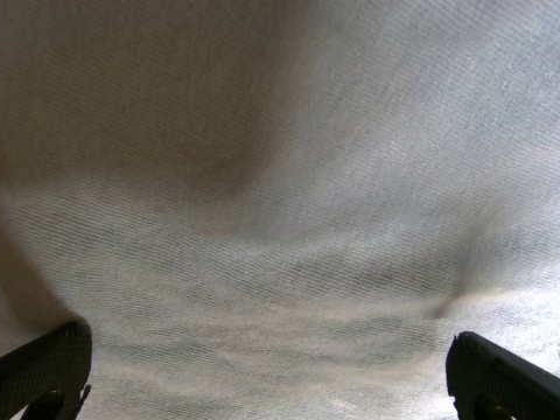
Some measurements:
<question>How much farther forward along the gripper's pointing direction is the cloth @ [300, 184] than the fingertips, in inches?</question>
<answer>0.2 inches</answer>
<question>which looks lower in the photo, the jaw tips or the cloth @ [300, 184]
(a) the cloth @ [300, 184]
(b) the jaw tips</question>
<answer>b</answer>
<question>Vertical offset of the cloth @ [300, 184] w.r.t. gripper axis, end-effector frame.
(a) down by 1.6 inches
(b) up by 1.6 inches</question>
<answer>b</answer>
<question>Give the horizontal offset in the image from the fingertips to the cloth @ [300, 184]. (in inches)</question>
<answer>Right by 0.3 inches</answer>
